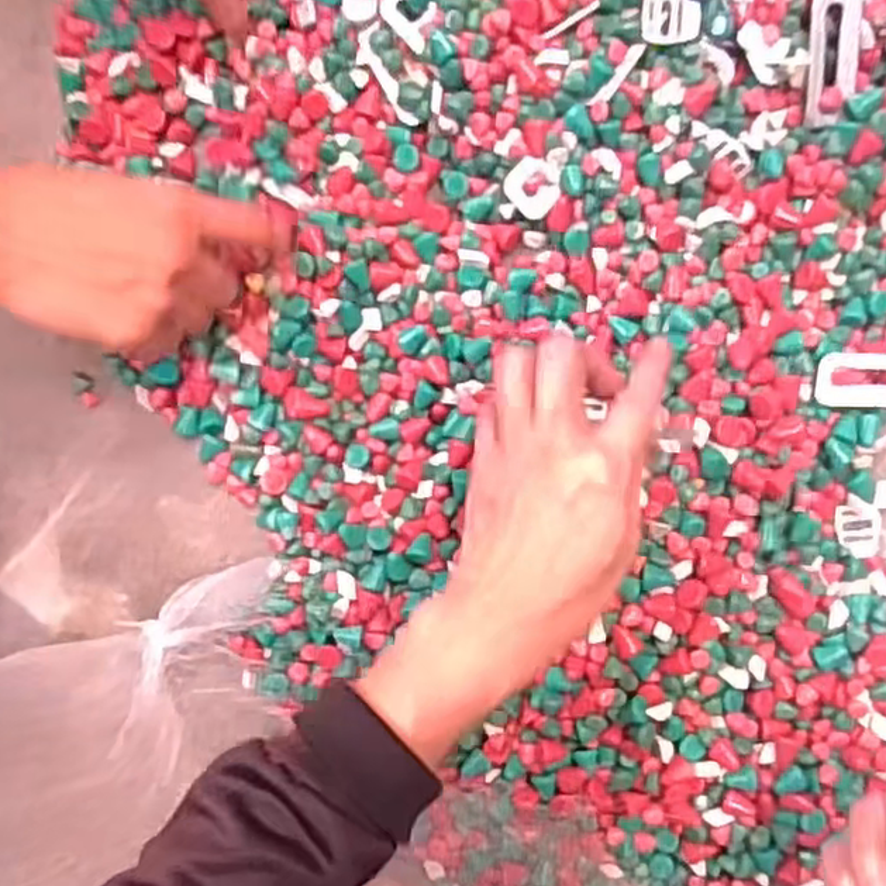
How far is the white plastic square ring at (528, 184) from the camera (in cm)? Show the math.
Edges: (531, 155), (531, 221)
Physical size ≈ 3.5 cm
Size in the image = 221 − 155 = 66 px
Focal length ≈ 900 px
Distance from the camera = focal length × physical size ÷ size in the image = 900 × 3.5 ÷ 66 = 47.7 cm
